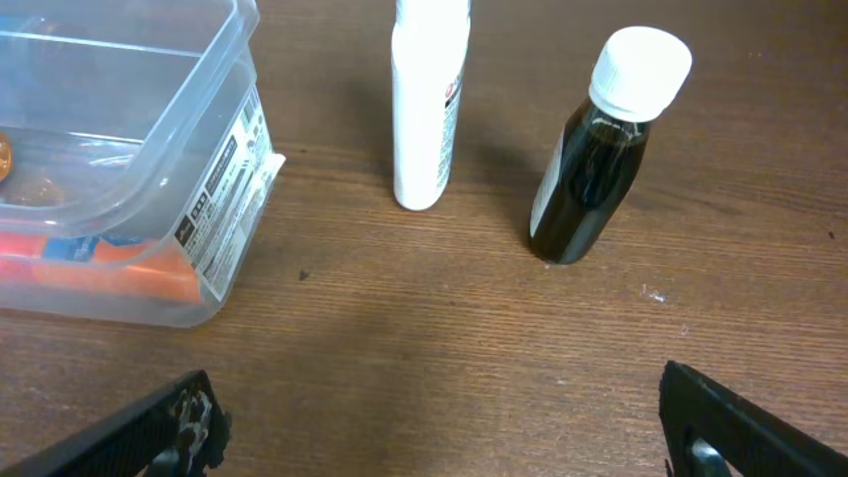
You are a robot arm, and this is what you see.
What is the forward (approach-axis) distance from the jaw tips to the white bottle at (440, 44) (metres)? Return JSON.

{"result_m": 0.112}

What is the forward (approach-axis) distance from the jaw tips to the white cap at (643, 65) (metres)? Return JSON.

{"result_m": 0.089}

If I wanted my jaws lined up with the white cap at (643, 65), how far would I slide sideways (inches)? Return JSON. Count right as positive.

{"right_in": 3.0}

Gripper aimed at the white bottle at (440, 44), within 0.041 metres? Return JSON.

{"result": false}

